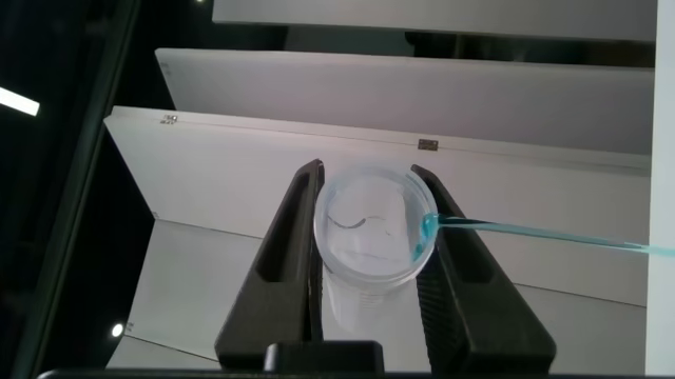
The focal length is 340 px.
**What's the depth of the surface at <218, 311> in this frame? (Unit: feet) No need to be exact. Don't use digits.**
four feet

**Checking: how far is the surface at <76, 52> from my camera right now? (Unit: feet) No need to be exact. Don't use digits.**
eight feet

**Which is closer to where the photo was taken from, the surface at <375, 156> or the surface at <52, 132>?**
the surface at <375, 156>

**Please tell me the depth of the surface at <150, 75> as seen from the camera. (Unit: feet) No need to be exact. Don't use digits.**
eight feet

**Need depth of the surface at <18, 138> from the camera. (Unit: feet) No need to be exact. Don't use digits.**
seven feet

**Work out how far the surface at <375, 156> is from the surface at <52, 132>. (Unit: feet) No need to be exact. Don't use digits.**
eight feet

**Any idea how far the surface at <423, 135> is from the surface at <18, 138>? (Unit: feet) No need to be exact. Don't use digits.**
eight feet

**How far from the surface at <150, 75> is the surface at <218, 311>? (Unit: feet) No need to be exact. Don't use digits.**
seven feet

